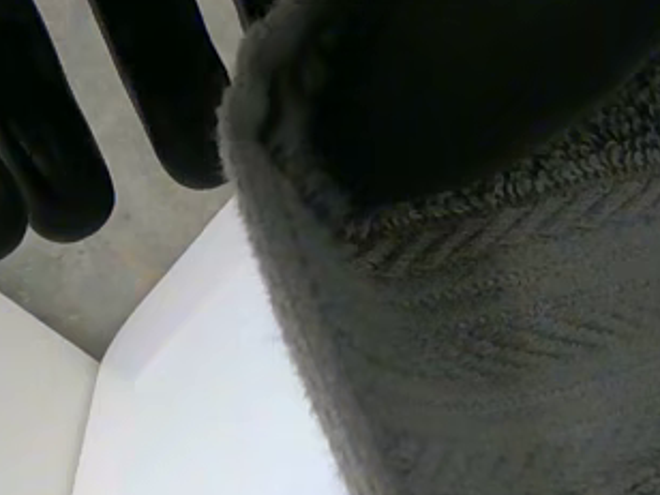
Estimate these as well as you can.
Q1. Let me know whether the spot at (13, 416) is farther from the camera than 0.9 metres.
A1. Nope

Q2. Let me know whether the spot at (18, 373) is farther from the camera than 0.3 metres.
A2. Yep

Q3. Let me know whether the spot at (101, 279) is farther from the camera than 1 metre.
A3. Nope

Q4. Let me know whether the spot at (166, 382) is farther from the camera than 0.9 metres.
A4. Nope

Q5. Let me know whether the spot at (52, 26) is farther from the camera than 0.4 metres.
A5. Yep

